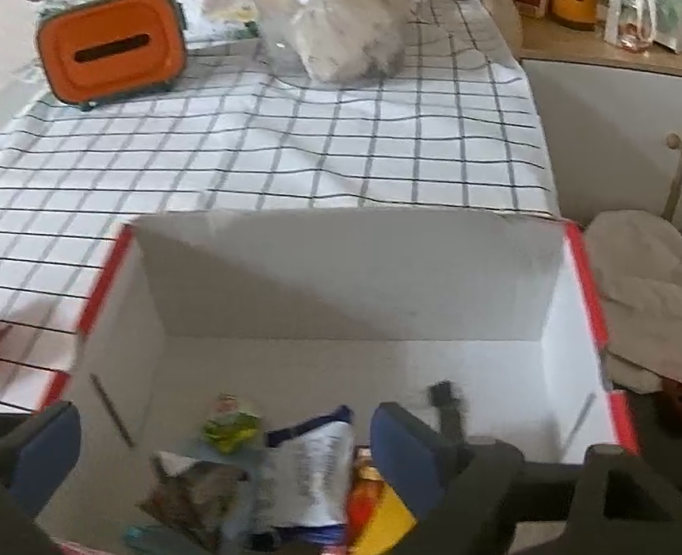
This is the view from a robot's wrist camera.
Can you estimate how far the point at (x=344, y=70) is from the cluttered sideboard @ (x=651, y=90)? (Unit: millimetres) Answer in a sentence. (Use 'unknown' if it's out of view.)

The point at (x=344, y=70) lies at a distance from the cluttered sideboard @ (x=651, y=90) of about 441 millimeters.

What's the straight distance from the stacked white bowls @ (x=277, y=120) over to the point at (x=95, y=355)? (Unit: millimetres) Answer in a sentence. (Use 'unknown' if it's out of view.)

unknown

